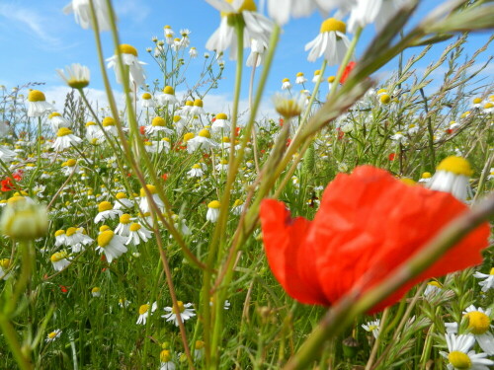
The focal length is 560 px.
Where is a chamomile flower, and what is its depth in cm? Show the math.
Pixel: (329, 42)
Opposite edges: (314, 60), (341, 21)
Size in pixels = √((341 − 314)² + (60 − 21)²) = 47 px
Physical size ≈ 1.4 cm
Distance = focal length × physical size / size in pixels = 560 × 1.4 / 47 = 16.7 cm
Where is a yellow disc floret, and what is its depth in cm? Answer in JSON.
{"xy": [455, 166], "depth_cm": 15.4}
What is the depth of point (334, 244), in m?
0.090
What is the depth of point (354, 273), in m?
0.090
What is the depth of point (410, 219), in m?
0.085
